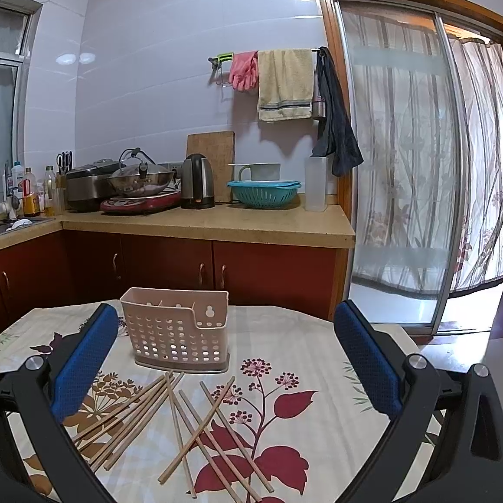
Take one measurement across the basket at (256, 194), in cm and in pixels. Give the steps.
True size: about 24.4 cm
Edges: (234, 195), (295, 195)
Size in pixels = 295 - 234 = 61 px
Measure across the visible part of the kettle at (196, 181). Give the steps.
True size: about 13.4 cm
Edges: (181, 181), (213, 181)
Size in pixels = 213 - 181 = 32 px
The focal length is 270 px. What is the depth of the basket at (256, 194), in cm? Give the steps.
Depth = focal length * true size / size in pixels = 270 * 24.4 / 61 = 108.0 cm
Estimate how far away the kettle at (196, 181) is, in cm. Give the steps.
Depth = focal length * true size / size in pixels = 270 * 13.4 / 32 = 113.1 cm
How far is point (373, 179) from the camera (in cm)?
126.1
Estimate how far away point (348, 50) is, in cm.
113.2
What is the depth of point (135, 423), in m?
0.31
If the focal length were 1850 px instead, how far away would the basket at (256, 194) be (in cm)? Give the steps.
Depth = focal length * true size / size in pixels = 1850 * 24.4 / 61 = 740.0 cm
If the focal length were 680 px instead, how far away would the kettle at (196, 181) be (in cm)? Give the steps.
Depth = focal length * true size / size in pixels = 680 * 13.4 / 32 = 284.8 cm
